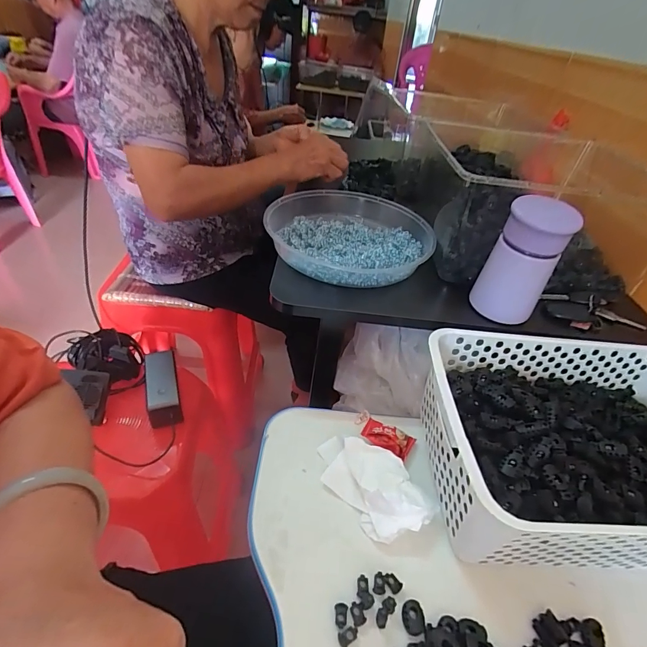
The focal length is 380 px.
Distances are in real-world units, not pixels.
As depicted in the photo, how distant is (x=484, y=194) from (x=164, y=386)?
1.891 feet

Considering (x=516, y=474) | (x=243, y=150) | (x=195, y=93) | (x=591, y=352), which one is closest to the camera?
(x=516, y=474)

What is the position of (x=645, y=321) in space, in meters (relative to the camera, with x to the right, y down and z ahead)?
(0.431, -0.003, 0.511)

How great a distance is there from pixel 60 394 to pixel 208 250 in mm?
511

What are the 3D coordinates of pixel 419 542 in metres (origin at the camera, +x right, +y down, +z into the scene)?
(0.087, 0.200, 0.348)

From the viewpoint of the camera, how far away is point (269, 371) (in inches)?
54.43

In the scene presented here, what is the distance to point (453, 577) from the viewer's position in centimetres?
32.7

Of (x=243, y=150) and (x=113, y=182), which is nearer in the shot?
(x=113, y=182)

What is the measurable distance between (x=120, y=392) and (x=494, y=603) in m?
0.622

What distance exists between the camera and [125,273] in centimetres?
90.4

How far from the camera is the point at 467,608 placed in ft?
1.012

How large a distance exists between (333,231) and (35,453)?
1.485 ft

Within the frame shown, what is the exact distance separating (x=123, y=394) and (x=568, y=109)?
3.602ft

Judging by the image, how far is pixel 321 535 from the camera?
0.343 metres

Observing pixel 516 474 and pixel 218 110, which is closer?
pixel 516 474

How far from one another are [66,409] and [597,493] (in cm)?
43.7

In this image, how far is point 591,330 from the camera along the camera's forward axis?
471 mm

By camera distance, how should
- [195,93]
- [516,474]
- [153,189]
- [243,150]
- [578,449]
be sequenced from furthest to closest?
[243,150] → [195,93] → [153,189] → [578,449] → [516,474]

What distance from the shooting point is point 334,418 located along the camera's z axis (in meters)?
0.446

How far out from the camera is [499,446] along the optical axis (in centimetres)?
33.9

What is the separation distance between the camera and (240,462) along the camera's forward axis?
3.471 ft

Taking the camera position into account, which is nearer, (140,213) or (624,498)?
(624,498)

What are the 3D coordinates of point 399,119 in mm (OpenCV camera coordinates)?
(379, -1011, 1904)
